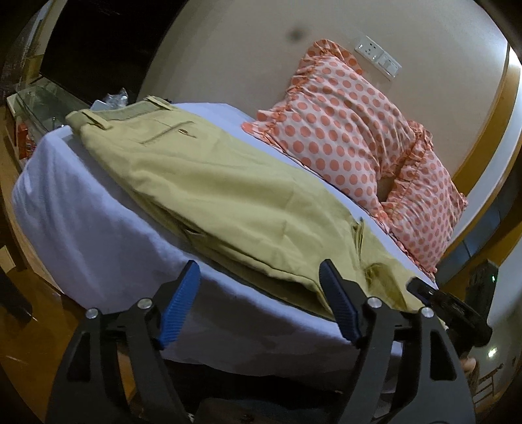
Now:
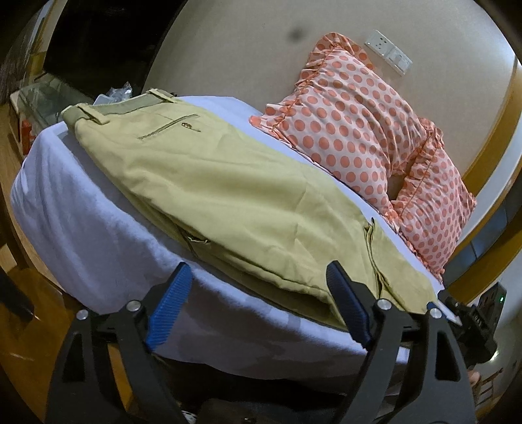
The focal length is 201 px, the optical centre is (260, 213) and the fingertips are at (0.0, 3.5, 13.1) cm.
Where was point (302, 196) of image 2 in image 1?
[290, 196]
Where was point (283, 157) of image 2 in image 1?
[273, 160]
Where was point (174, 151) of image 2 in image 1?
[172, 154]
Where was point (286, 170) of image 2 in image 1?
[275, 172]
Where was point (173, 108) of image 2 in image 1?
[169, 115]
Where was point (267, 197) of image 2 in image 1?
[258, 196]
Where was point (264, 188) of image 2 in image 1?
[255, 188]
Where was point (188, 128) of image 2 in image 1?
[184, 133]
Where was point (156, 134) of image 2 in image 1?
[155, 140]
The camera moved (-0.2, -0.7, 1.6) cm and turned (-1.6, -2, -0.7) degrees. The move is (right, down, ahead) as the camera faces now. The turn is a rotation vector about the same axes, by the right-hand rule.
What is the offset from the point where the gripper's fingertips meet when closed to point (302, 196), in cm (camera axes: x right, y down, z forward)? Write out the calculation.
Match in image 1: (290, 196)
Lens distortion: small
Without the rotation = (290, 196) rotated by (1.6, 2, 0.7) degrees = (298, 191)
Parallax in y = 191 - 196 = -5 px, too small to triangulate
Estimated depth ≈ 21.5 cm
Right of the camera = (x - centre x) * depth / focal length = (302 - 260) * 21.5 / 201 = 4.5 cm
Down from the camera = (y - centre y) * depth / focal length = (196 - 213) * 21.5 / 201 = -1.8 cm
Offset = (right, down, depth) - fingertips = (4.5, -1.8, 21.5) - (0.0, 3.5, 13.1) = (4.5, -5.3, 8.4) cm
If I closed now, would that point be between the fingertips? no
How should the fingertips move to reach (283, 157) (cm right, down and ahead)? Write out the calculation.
Match in image 1: (273, 160)
Lens distortion: small
Without the rotation = (273, 160) rotated by (1.6, 2, 0.7) degrees = (281, 154)
Parallax in y = 154 - 157 = -3 px, too small to triangulate
Estimated depth ≈ 29.7 cm
Right of the camera ≈ 3.5 cm
Down from the camera ≈ -8.6 cm
Offset = (right, down, depth) - fingertips = (3.5, -8.6, 29.7) - (0.0, 3.5, 13.1) = (3.5, -12.1, 16.6) cm
If I closed now, would that point be between the fingertips? no
